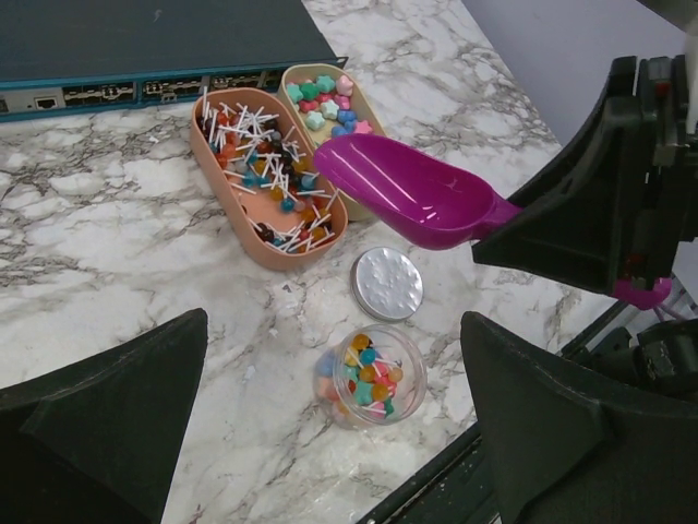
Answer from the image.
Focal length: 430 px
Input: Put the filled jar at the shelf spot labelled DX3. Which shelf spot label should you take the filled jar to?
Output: The filled jar should go to the spot labelled DX3.
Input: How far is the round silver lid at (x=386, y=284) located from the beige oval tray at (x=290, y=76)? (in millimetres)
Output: 256 mm
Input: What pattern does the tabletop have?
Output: White marble with grey veins
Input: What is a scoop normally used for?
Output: It is used to pick up and transfer loose items such as sweets, grains or powders.
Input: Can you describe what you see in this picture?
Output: A black gripper holds a purple scoop above a table with two containers of colourful lollipops and star-shaped pieces, a clear jar with some of them inside, a round silver lid, and a piece of electronic equipment at the back.
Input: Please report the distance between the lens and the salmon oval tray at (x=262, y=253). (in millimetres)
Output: 390 mm
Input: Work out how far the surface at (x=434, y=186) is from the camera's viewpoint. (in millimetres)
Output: 286 mm
